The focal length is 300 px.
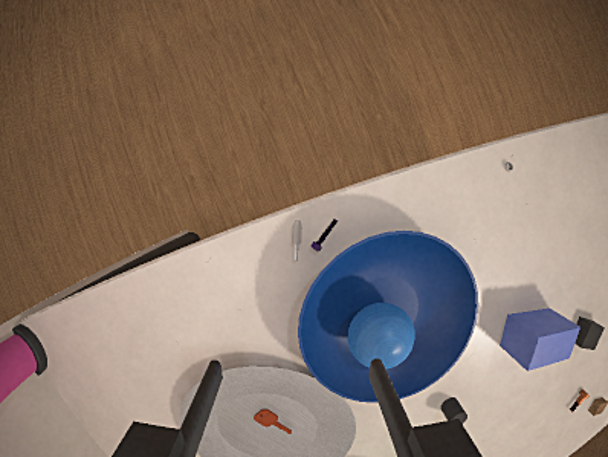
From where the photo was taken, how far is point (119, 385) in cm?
32.1

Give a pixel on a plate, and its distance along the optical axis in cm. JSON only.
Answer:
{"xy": [271, 445], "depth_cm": 33.4}

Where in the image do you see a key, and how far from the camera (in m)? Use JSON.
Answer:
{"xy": [269, 419], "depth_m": 0.322}

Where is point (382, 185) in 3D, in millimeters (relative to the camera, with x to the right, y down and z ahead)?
(78, -43, 291)

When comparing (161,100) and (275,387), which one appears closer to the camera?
(275,387)

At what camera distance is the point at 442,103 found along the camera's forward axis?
112.4 cm

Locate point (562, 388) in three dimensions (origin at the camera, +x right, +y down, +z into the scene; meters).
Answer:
(0.487, 0.278, 0.349)

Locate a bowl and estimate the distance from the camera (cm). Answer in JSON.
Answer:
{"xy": [405, 283], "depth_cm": 30.2}

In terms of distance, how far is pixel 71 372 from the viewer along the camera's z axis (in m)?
0.317

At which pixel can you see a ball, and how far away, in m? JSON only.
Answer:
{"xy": [381, 335], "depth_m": 0.244}

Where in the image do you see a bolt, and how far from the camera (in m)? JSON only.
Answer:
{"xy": [323, 237], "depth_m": 0.290}

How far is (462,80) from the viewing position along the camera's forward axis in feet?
3.635

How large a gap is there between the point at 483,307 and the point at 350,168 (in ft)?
2.976

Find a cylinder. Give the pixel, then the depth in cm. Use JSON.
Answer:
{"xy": [454, 410], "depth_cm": 30.9}

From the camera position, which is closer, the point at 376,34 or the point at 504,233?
the point at 504,233

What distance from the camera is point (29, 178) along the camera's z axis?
43.54 inches

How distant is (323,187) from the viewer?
116.8 centimetres

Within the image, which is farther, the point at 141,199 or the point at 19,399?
the point at 141,199

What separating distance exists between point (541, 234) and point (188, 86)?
4.116ft

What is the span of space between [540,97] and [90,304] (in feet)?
6.143

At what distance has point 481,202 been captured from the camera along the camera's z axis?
0.296 m

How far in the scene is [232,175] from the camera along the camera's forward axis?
3.775 feet

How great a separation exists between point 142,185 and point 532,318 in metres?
1.329
